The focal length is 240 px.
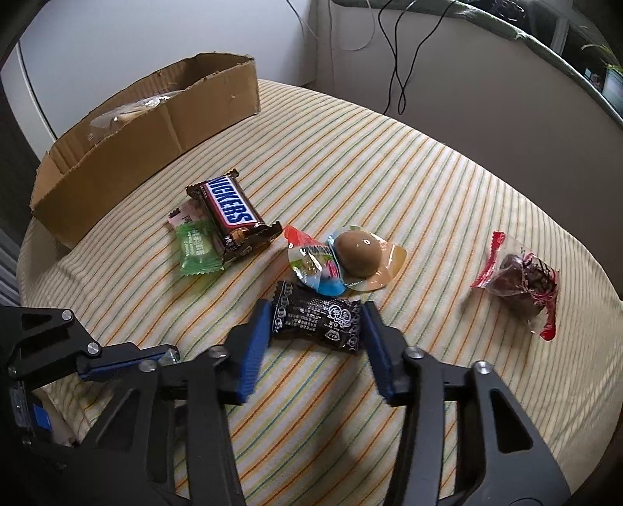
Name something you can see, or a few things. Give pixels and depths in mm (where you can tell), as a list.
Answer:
- green wrapped candy (196,245): 133 mm
- striped cloth (389,164): 186 mm
- dark cake (520,281)
- cardboard box (155,129): 152 mm
- black wrapped snack (317,322): 113 mm
- brown domed jelly cup (359,255): 129 mm

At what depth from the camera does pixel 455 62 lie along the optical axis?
1.023 feet

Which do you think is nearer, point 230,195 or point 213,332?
point 213,332

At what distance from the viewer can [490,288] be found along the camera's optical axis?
112mm

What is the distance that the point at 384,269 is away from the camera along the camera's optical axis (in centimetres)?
13.3

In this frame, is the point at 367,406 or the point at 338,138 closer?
the point at 367,406

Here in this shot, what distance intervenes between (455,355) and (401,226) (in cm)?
9.1

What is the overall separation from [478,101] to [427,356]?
529 millimetres

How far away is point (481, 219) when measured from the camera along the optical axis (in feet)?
0.519

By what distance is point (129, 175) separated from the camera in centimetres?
15.9

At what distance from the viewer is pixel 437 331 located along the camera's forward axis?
11.8 cm

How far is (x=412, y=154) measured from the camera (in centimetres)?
19.5

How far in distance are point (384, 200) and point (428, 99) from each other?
442 mm

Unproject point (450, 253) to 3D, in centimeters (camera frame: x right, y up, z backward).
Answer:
(9.3, -0.5, -14.3)

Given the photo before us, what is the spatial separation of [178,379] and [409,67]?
607 mm

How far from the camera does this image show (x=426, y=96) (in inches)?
16.38

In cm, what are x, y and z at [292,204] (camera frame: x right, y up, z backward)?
(-1.4, 2.8, -16.2)

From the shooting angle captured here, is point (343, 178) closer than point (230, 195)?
No
